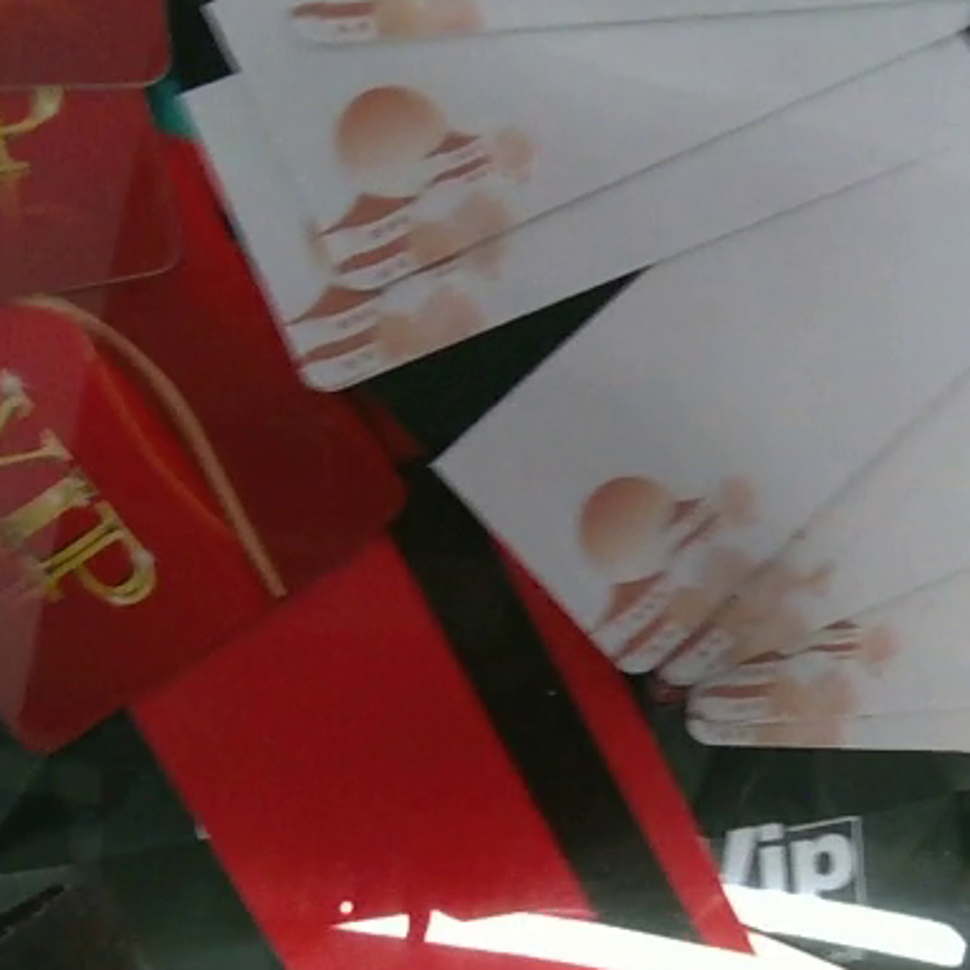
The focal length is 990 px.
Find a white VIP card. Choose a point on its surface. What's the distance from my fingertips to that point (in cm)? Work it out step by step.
Where the fingertips would meet: at (584, 937), depth ≈ 9.5 cm
White VIP card: at (334, 13), depth ≈ 11.1 cm
Forward = object depth - fingertip depth = 11.1 - 9.5 = 1.6 cm
Right of the fingertips ≈ -2.8 cm
Down from the fingertips ≈ -9.9 cm
Total distance = √(forward² + right² + down²) = √(1.6² + (-2.8)² + (-9.9)²) = 10.4 cm
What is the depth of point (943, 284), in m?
0.125
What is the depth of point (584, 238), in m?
0.118
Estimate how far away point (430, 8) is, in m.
0.113
